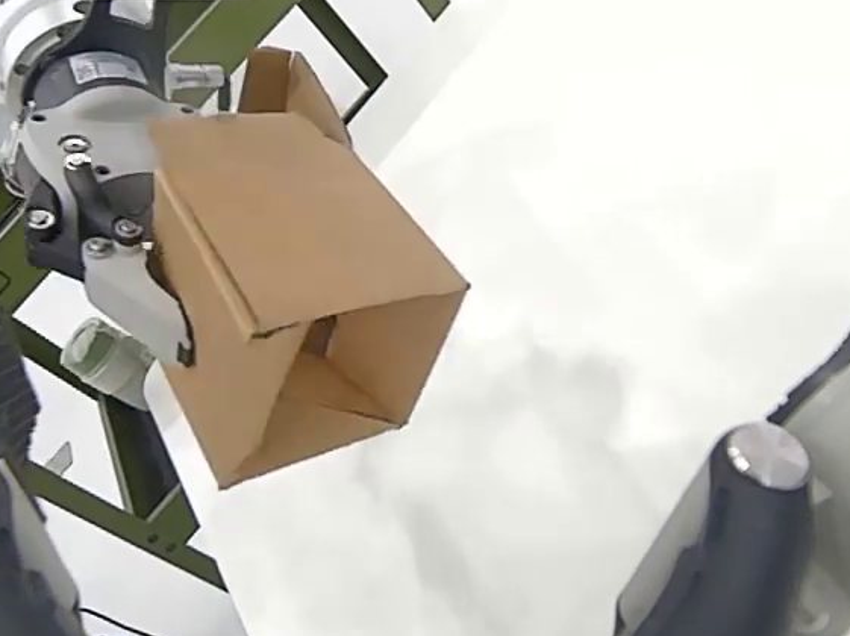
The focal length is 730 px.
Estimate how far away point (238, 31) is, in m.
0.67
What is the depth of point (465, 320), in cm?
47.2
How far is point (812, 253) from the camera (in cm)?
33.7
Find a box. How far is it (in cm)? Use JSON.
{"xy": [321, 302], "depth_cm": 21.2}
